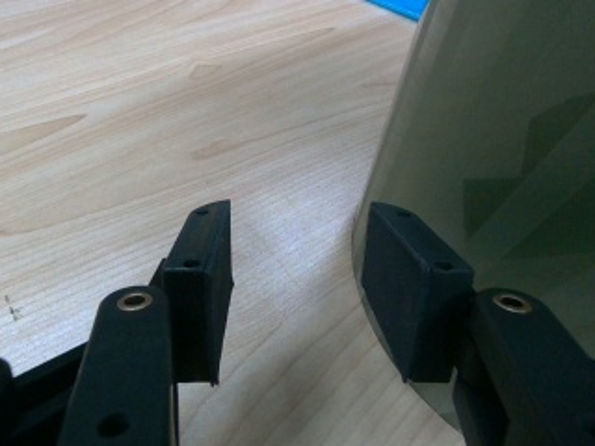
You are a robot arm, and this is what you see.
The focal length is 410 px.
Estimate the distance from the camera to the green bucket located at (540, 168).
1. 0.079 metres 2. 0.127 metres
1
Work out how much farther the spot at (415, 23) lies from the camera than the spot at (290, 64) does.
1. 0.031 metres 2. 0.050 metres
2
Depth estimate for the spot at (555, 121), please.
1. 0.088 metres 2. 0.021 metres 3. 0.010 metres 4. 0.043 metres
1
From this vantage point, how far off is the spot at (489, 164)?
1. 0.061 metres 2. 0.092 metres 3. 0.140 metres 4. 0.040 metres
2
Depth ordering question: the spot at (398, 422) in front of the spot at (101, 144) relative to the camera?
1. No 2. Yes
2
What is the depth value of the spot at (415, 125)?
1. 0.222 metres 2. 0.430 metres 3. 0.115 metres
3
